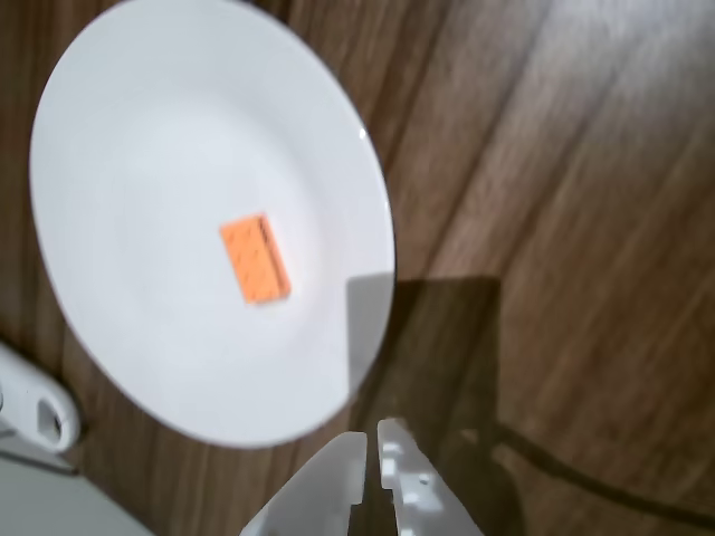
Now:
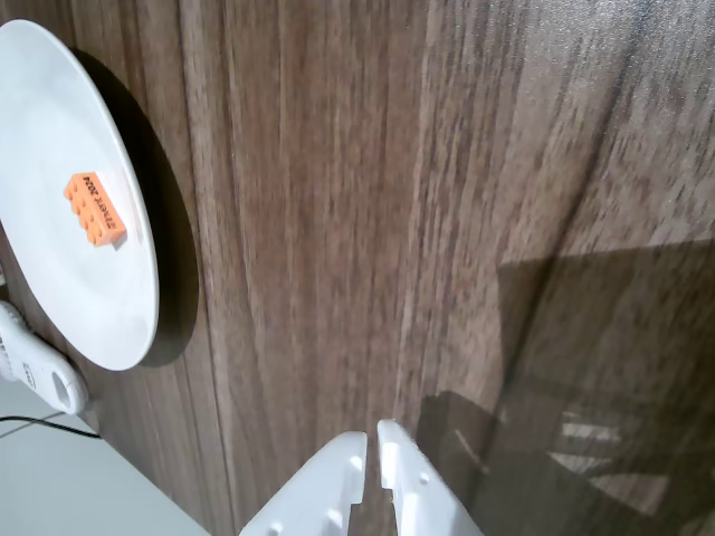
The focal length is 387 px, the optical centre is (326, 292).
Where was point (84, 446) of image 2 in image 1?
[58, 485]
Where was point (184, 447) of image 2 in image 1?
[247, 519]
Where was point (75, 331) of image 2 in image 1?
[135, 373]
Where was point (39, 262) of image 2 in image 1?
[91, 276]
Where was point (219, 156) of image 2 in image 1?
[486, 256]
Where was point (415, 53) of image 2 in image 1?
out of view
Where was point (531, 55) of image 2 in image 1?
out of view
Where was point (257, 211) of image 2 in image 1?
[521, 328]
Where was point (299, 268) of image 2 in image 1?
[559, 400]
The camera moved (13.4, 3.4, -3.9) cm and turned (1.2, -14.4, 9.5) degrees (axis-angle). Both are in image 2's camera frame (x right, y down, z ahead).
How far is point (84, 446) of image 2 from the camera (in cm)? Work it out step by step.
Match in image 1: (58, 485)
Lens distortion: small
Without the rotation = (58, 485) rotated by (-1.2, 14.4, -9.5) degrees = (211, 502)
Parallax in x = 211 - 84 = 127 px
Pixels from centre = 211 - 326 = -115 px
Depth = (focal length * move right - pixels from centre * move ahead) / parallax = (387 * 13.4 - (-115) * (-3.9)) / 127 = (5185.8 - 448.5) / 127 = 4737.3 / 127 = 37.3 cm
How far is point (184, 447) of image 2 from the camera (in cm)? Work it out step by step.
Match in image 1: (247, 519)
Lens distortion: small
Without the rotation = (247, 519) rotated by (-1.2, 14.4, -9.5) degrees = (384, 530)
Parallax in x = 384 - 184 = 200 px
Pixels from centre = 384 - 326 = 58 px
Depth = (focal length * move right - pixels from centre * move ahead) / parallax = (387 * 13.4 - 58 * (-3.9)) / 200 = (5185.8 - (-226.2)) / 200 = 5412 / 200 = 27.1 cm
